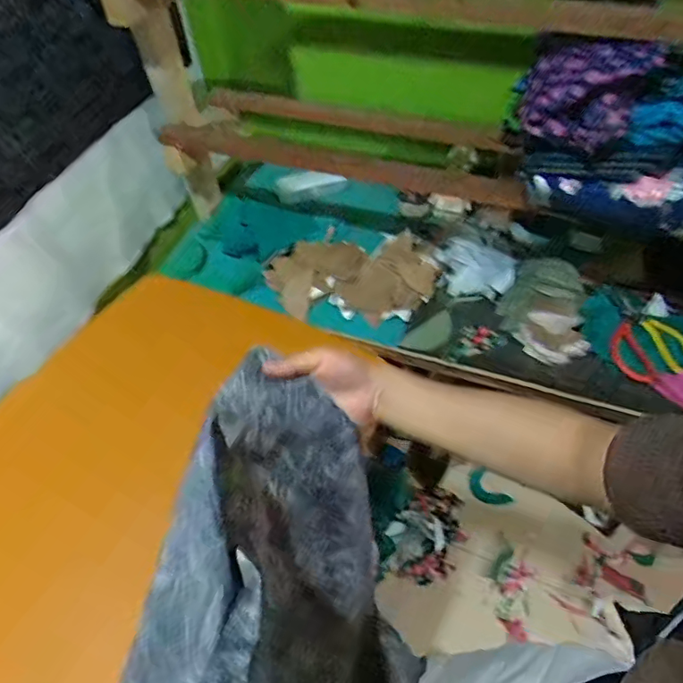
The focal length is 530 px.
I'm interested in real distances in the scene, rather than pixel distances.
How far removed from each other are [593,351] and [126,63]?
2.872ft

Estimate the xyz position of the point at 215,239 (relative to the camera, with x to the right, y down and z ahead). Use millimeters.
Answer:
(-253, -206, 1078)

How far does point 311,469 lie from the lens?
0.513m

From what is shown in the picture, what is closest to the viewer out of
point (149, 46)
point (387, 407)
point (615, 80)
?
point (387, 407)

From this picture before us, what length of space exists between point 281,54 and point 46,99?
524 mm

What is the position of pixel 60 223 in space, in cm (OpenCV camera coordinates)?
(-45.3, -18.9, 86.3)

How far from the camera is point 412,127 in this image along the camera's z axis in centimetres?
93.2

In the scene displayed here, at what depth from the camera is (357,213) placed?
1.144 meters

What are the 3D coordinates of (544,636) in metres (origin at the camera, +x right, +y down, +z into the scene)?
(0.441, 0.638, 1.158)

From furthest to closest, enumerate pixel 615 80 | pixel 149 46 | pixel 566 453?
pixel 149 46, pixel 615 80, pixel 566 453

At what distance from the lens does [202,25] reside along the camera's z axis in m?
1.110

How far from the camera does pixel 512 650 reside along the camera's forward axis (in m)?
0.621

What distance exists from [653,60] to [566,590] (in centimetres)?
106.4

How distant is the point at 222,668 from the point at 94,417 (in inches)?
24.80

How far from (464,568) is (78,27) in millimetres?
1272

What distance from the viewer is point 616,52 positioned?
56.7 cm

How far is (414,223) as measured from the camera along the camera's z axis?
43.64 inches

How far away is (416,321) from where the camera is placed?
92.8 centimetres

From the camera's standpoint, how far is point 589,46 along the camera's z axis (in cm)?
58.5

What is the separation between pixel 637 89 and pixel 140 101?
753mm

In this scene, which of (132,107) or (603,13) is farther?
(132,107)

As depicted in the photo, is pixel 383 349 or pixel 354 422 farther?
pixel 383 349

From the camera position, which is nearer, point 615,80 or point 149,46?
point 615,80
